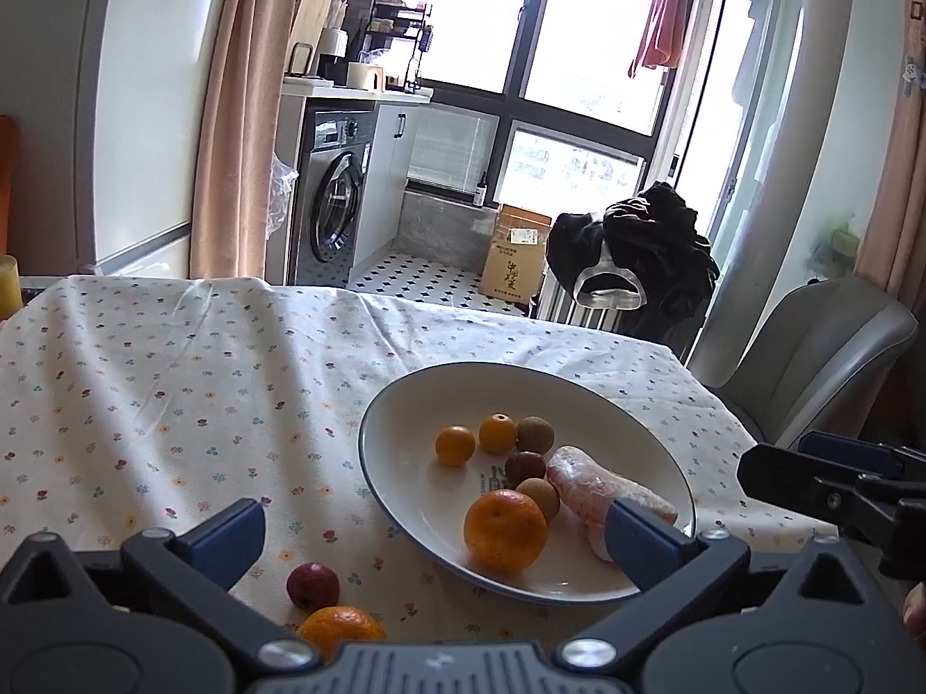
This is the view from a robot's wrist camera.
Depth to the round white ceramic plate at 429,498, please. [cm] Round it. 29 cm.
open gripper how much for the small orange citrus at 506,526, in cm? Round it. 4 cm.
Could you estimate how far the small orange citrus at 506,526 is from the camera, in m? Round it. 0.24 m.
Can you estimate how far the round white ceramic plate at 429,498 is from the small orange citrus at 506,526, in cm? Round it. 6 cm.
